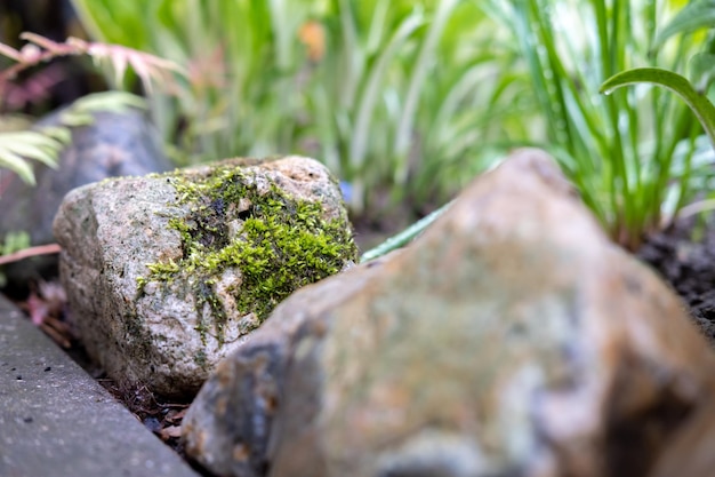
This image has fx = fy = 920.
> Find the distance between the small stone at 194,262 and the camera.
19.3 inches.
> how far apart the small stone at 194,262 and the spot at 96,209
2.8 inches.
> Is it the spot at 96,209 or the spot at 485,320 that's farther from the camera?
The spot at 96,209.
> Let me check the distance from the spot at 485,320 to the spot at 271,207.
7.6 inches.
> Please tell me the depth of the spot at 166,241 as seen from the camera.
19.5 inches.
> please estimate depth for the spot at 271,207
20.1 inches.
